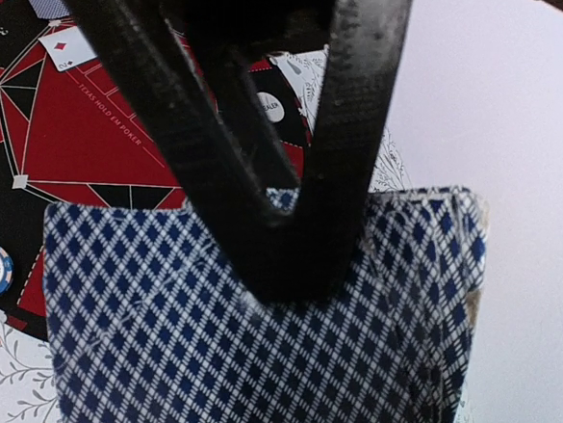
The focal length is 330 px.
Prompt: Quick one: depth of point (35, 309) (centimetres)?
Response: About 18.8 centimetres from the camera.

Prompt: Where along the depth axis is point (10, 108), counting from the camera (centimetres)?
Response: That's 21.9 centimetres.

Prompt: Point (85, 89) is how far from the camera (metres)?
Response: Roughly 0.272 metres.

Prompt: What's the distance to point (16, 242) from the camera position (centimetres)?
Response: 19.5 centimetres.

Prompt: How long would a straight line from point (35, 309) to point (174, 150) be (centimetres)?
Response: My estimate is 23.2 centimetres.

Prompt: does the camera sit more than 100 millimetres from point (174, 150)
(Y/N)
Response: N

